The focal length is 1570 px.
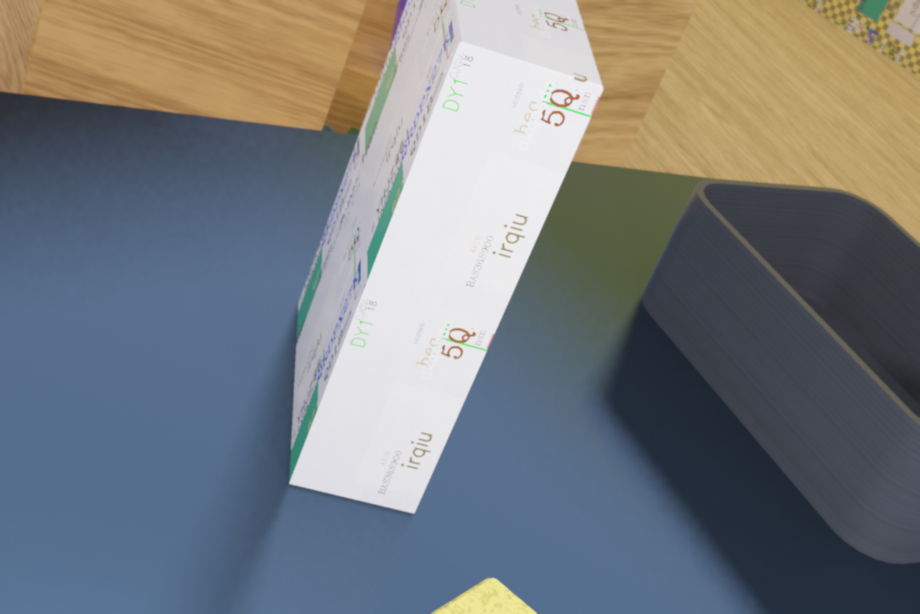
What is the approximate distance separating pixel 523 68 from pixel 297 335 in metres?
0.24

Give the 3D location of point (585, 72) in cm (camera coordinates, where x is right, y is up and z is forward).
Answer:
(4.8, 8.9, 59.9)

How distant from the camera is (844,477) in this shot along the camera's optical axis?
2.649 feet

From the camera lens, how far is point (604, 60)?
200.4 cm

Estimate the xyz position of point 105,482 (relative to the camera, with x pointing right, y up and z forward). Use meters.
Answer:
(-0.147, -0.072, 0.650)

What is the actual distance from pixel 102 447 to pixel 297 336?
0.466ft

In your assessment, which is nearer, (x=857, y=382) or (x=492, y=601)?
(x=492, y=601)

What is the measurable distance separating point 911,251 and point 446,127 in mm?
461

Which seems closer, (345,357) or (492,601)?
(492,601)

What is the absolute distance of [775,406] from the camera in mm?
849

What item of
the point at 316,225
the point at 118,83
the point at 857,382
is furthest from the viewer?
the point at 118,83

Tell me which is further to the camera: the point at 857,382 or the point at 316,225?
the point at 316,225

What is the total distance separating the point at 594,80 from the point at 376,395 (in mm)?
166

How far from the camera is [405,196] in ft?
2.02

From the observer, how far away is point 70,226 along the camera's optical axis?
2.612 feet

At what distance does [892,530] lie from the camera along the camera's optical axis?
0.80 m

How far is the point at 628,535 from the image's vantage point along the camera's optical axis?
2.450ft

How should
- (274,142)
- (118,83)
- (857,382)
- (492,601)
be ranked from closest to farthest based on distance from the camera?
(492,601) → (857,382) → (274,142) → (118,83)

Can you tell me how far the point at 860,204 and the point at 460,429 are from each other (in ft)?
1.17

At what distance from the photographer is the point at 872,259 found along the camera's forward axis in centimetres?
98.9

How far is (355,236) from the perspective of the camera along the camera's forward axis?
27.28 inches

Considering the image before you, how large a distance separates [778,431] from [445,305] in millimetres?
278

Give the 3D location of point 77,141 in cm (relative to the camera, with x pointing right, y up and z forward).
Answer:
(-21.1, 9.1, 86.9)
